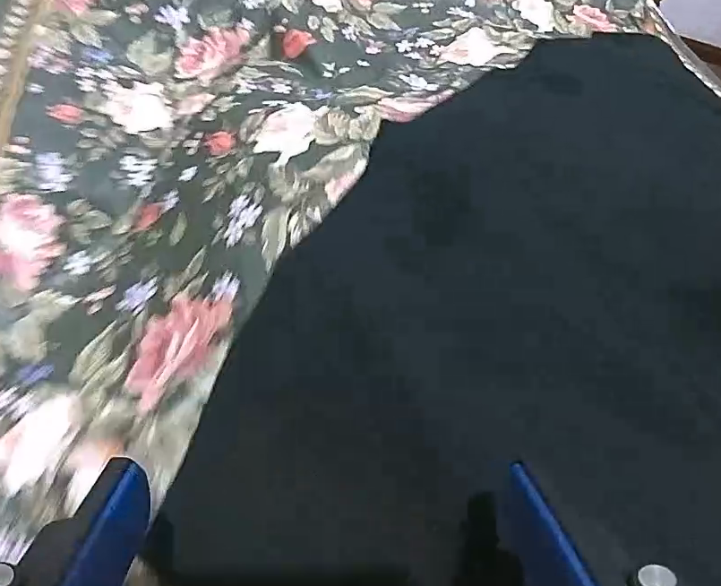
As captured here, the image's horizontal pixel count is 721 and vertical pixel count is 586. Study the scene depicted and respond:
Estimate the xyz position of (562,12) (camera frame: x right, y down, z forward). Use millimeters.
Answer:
(215, -296, 500)

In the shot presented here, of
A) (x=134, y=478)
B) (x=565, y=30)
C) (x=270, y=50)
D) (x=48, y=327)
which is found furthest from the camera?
(x=565, y=30)

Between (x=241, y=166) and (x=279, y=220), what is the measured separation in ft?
0.179

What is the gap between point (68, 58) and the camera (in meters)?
0.365

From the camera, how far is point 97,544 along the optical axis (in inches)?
3.04

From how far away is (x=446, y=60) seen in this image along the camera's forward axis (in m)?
0.368

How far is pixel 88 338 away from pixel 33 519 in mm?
117

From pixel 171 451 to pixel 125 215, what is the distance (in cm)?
20.8

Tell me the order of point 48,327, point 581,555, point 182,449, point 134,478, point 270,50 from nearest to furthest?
point 581,555 < point 134,478 < point 182,449 < point 48,327 < point 270,50

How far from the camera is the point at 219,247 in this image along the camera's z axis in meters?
0.250

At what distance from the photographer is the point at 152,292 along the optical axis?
0.881 feet

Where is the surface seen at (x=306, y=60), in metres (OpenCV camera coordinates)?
(-0.036, -0.167, 0.368)

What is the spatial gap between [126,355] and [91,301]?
6.3 centimetres

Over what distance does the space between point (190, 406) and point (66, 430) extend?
64 millimetres

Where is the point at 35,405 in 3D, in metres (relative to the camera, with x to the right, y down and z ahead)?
(-0.144, 0.049, 0.210)

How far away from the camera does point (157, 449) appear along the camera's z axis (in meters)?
0.175

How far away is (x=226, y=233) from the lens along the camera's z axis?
252 mm

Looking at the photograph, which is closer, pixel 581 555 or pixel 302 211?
pixel 581 555

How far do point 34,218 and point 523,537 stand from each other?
0.321 metres

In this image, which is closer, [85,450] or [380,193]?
[85,450]

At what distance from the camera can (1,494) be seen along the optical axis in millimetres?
180

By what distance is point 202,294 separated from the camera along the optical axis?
0.787 ft

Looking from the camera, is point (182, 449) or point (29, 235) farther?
point (29, 235)
